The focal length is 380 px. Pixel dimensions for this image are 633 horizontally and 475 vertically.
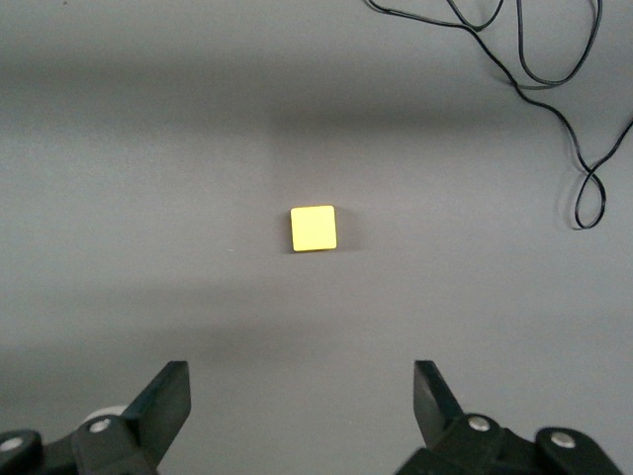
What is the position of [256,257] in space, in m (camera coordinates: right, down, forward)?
(-0.082, 0.025, 0.503)

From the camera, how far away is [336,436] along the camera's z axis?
0.529 metres

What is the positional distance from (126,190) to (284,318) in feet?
0.873

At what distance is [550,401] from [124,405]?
58.8 centimetres

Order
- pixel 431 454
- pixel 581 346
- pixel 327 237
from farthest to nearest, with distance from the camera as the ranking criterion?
pixel 581 346
pixel 327 237
pixel 431 454

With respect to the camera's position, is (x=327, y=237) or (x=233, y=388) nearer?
(x=327, y=237)

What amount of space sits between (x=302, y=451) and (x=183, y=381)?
1.491 ft

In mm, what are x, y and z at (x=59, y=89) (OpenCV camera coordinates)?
(-331, -191, 484)

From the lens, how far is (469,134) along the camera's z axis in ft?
1.592

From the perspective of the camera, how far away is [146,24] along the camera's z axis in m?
0.476

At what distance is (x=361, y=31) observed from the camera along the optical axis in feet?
1.557

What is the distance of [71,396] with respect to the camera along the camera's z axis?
526mm

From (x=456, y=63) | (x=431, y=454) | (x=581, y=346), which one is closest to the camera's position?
(x=431, y=454)

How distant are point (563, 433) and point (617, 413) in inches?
22.74

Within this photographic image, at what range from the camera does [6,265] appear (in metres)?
0.507

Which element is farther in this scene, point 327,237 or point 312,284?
point 312,284

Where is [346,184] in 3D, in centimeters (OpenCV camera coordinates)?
(3.5, -7.0, 49.2)

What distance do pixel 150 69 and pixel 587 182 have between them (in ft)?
1.893

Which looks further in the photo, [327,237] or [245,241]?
[245,241]

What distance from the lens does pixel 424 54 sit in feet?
1.563

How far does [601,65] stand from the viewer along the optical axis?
476 millimetres

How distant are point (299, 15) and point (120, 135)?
273mm

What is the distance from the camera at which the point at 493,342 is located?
51.3 centimetres
